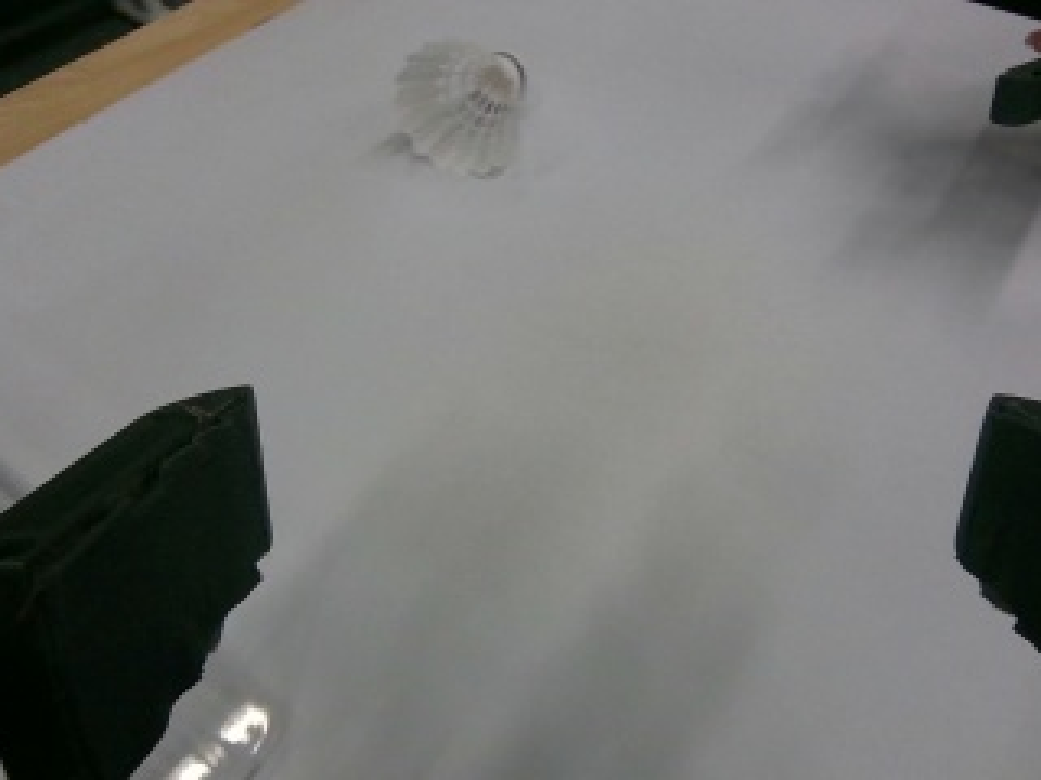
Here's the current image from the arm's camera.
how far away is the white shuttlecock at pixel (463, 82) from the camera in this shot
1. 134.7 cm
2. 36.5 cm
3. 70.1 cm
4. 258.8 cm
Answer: 2
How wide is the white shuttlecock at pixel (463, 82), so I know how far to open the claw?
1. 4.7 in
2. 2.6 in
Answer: 2
